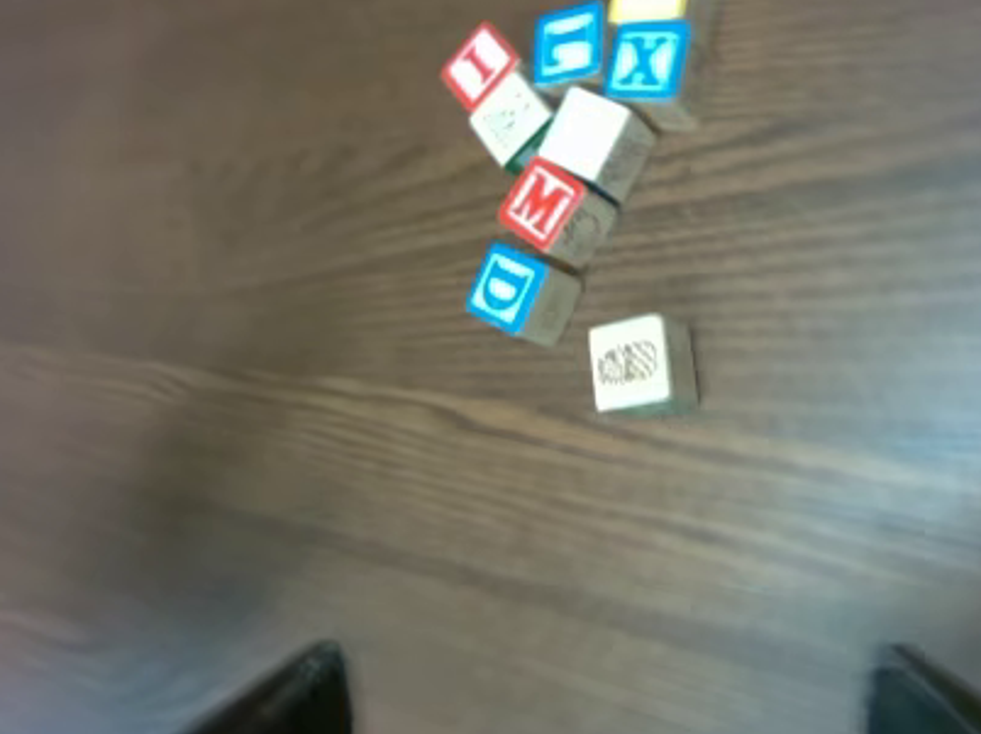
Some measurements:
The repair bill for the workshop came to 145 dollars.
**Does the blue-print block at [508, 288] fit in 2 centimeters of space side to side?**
No.

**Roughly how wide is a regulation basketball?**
About 24 cm across

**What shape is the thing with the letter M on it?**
A cube

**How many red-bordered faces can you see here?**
Two

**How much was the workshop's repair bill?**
145 dollars

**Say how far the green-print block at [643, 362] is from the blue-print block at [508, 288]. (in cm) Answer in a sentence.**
That's roughly 6.7 centimeters.

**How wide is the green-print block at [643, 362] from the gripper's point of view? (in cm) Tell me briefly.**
Best guess: 3.9 centimeters.

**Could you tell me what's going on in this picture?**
Several small toy blocks with letters and pictures on them lie on a brown wood-grained surface, with blurry dark shapes at the bottom edge.

